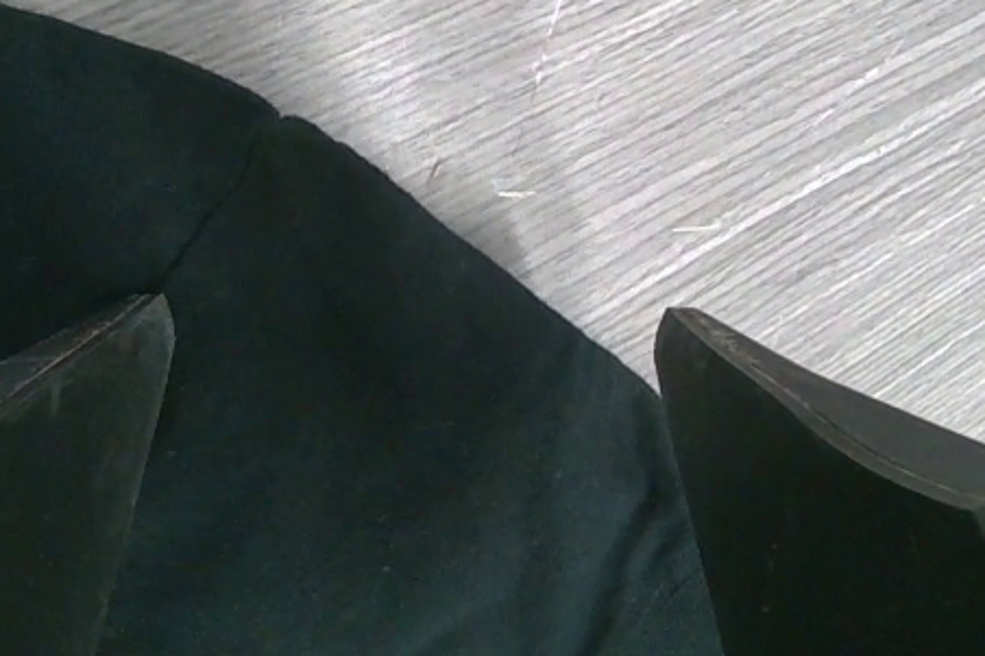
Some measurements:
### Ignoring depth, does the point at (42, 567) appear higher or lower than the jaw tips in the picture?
lower

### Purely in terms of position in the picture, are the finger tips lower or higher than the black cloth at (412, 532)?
higher

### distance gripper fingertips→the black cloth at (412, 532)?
5.6 centimetres

